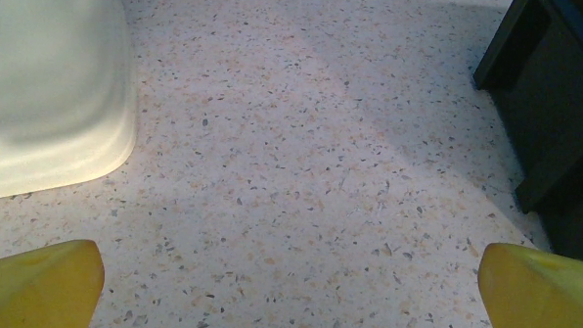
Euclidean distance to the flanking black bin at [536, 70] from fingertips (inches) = 7.0
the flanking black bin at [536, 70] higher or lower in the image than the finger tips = higher
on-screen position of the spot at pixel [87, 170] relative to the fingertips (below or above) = above
